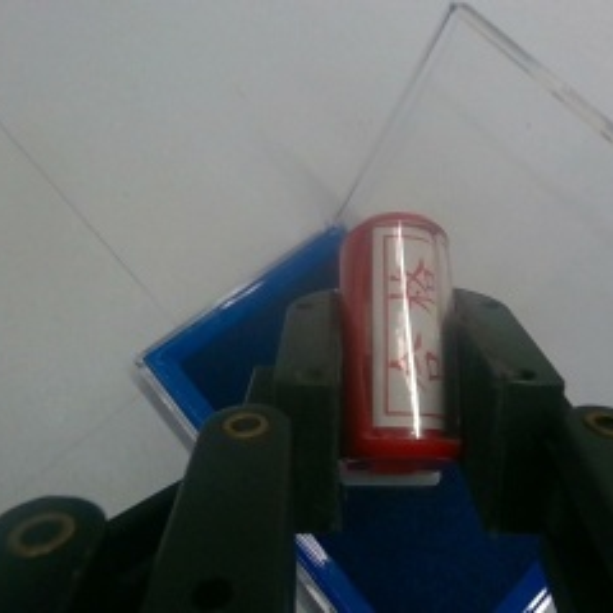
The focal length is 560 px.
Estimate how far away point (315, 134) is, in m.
0.239
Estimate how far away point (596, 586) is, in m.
0.063
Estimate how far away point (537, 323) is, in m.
0.216
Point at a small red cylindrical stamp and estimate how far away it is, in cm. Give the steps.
Position in the image: (394, 264)
Endpoints: (394, 213), (402, 471)
Apparent size = sqrt((402 - 394)**2 + (471 - 213)**2) = 258 px
Actual size ~ 4.7 cm
Depth = focal length * actual size / apparent size = 560 * 4.7 / 258 = 10.2 cm
